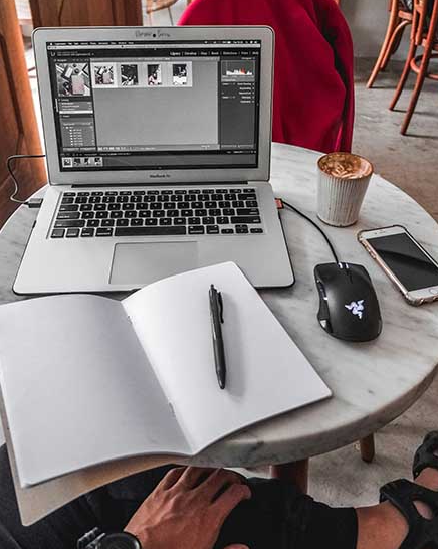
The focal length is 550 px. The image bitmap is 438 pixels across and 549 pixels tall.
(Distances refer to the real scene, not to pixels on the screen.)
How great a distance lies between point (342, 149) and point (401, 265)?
2.91 feet

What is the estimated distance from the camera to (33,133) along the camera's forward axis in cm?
210

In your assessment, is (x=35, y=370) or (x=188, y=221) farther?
(x=188, y=221)

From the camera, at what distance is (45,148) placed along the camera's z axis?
925mm

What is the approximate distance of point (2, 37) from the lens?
183cm

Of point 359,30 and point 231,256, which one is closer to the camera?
point 231,256

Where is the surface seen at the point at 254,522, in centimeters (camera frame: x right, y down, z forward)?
(5, 34, 75)

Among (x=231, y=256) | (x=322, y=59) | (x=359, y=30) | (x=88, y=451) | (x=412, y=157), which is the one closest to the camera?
(x=88, y=451)

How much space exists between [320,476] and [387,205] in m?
0.65

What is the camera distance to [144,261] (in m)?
0.80

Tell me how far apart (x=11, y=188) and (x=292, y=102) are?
1059 millimetres

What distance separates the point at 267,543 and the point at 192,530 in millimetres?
109

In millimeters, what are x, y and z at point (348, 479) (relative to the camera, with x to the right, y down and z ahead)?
(295, 467, 1240)

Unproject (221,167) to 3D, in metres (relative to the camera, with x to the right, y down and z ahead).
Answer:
(0.00, -0.18, 0.94)

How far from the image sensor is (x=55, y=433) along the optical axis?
55cm

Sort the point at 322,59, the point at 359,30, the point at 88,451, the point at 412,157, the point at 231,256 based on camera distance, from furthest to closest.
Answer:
1. the point at 359,30
2. the point at 412,157
3. the point at 322,59
4. the point at 231,256
5. the point at 88,451

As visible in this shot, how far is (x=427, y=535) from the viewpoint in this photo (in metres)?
0.74

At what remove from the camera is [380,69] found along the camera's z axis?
3.25 meters

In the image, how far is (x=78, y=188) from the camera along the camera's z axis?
0.94 metres

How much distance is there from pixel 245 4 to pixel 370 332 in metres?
1.08

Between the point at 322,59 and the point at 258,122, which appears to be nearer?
the point at 258,122

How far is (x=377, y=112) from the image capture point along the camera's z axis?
299 cm

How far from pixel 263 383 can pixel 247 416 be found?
47mm
